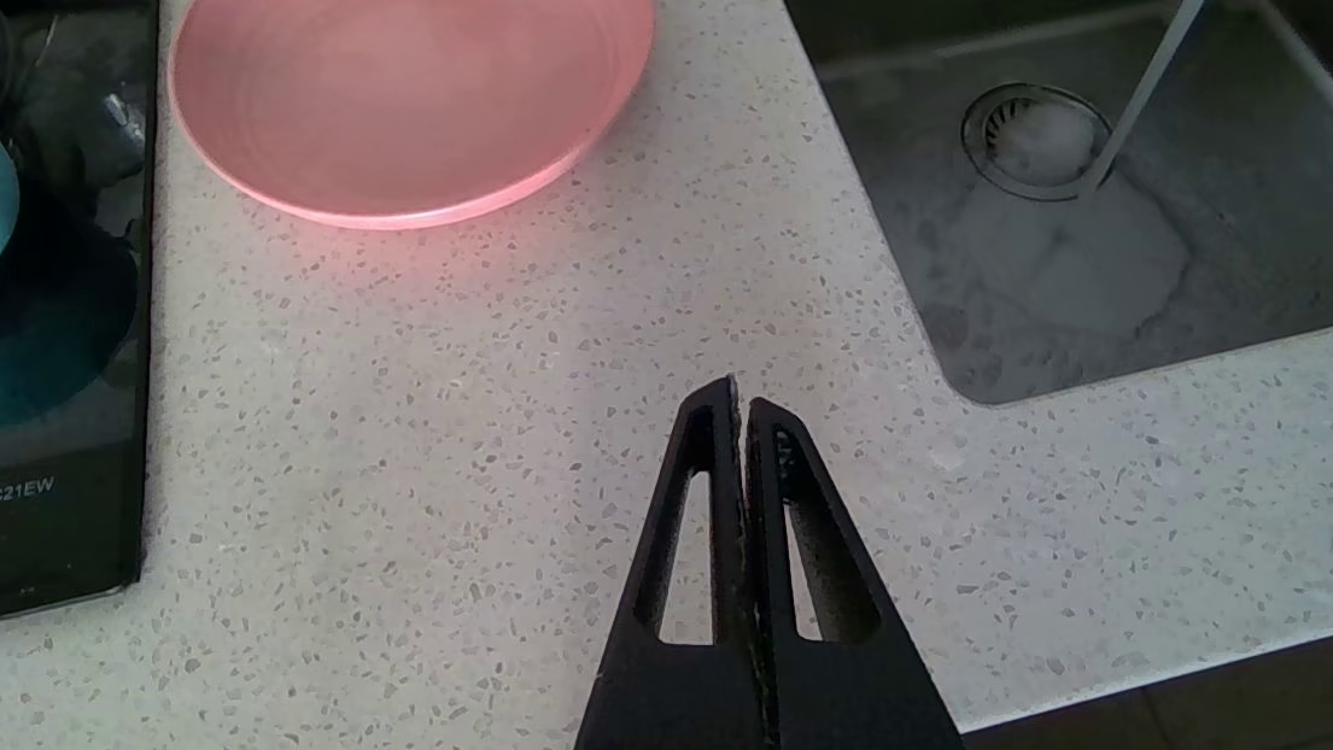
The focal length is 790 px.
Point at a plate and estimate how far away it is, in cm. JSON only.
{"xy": [403, 95], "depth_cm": 34.6}
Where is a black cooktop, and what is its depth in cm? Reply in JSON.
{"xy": [4, 508], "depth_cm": 27.4}
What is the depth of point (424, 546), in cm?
26.6
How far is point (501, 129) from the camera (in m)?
0.329
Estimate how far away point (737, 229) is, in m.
0.310
